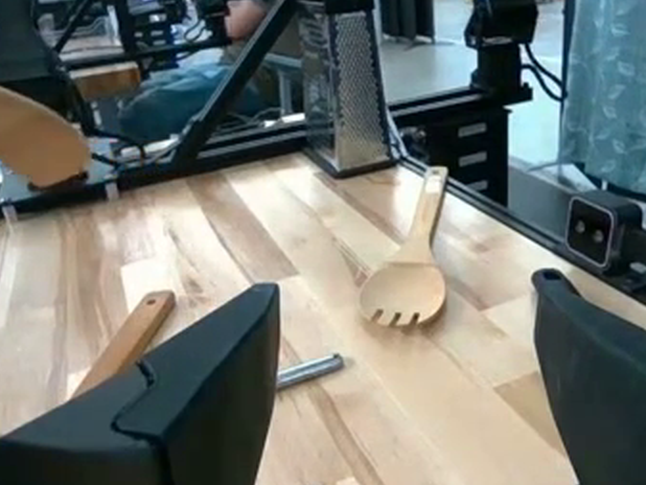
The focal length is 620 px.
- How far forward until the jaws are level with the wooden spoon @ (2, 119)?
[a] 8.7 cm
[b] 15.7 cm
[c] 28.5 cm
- [c] 28.5 cm
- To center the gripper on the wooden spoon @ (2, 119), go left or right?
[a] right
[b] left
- [b] left
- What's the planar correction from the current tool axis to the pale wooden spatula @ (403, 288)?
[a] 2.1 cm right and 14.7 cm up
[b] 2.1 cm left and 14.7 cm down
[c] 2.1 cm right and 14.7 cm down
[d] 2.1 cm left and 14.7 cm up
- [c] 2.1 cm right and 14.7 cm down
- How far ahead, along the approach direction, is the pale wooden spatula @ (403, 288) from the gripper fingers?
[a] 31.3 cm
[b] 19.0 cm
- [a] 31.3 cm
